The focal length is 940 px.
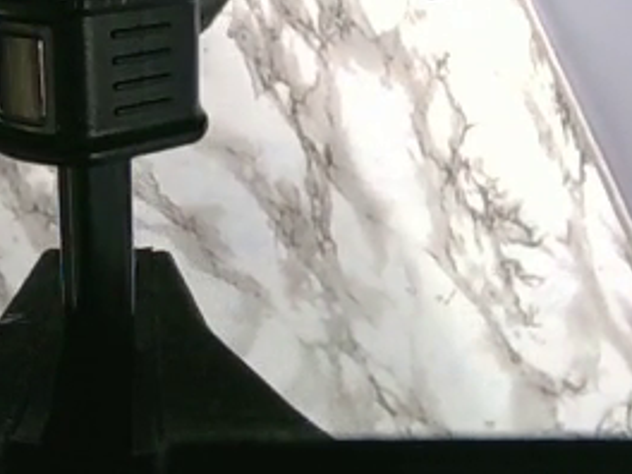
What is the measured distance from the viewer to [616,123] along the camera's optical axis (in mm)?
726

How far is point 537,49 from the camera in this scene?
718mm

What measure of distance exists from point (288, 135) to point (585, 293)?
248 millimetres

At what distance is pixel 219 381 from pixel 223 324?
1.661 ft

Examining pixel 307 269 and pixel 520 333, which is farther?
pixel 520 333

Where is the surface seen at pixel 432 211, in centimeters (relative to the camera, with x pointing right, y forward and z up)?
(7.6, 66.3, 1.8)

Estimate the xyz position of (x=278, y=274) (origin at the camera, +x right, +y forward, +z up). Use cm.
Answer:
(-2.5, 60.8, -2.3)

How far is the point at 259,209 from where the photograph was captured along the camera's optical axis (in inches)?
23.88

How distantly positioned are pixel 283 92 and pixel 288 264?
11.3 centimetres

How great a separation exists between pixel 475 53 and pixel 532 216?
122mm

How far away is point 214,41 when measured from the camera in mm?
604

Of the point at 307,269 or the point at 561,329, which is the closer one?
the point at 307,269

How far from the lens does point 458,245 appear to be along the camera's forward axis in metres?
0.669

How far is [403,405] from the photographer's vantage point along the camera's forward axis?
2.094 ft

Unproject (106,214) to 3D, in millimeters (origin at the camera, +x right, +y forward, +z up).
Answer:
(-21, 94, 2)

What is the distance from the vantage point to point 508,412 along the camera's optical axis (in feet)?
2.209

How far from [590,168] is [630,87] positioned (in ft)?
0.215

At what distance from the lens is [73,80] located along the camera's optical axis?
0.085m

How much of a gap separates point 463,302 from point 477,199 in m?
0.072

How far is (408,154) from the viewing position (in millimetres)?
659
